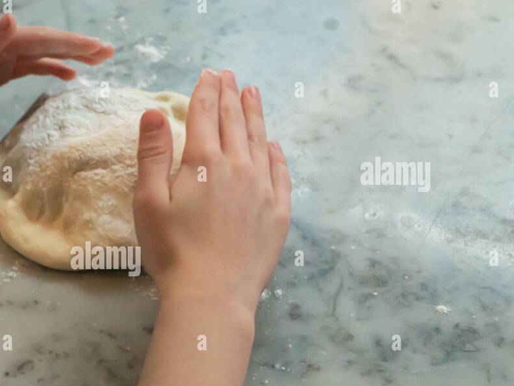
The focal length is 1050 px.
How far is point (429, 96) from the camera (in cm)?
80.6
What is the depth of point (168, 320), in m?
0.619
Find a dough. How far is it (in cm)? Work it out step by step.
Pixel: (74, 172)
Opposite edges: (4, 238), (168, 91)
Span in the image = √((168 − 4)² + (238 − 91)²) = 220 px
True span ≈ 15.5 cm
Distance from the camera = focal length × true span / span in the image = 1050 × 15.5 / 220 = 74.0 cm
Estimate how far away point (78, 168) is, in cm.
73.1
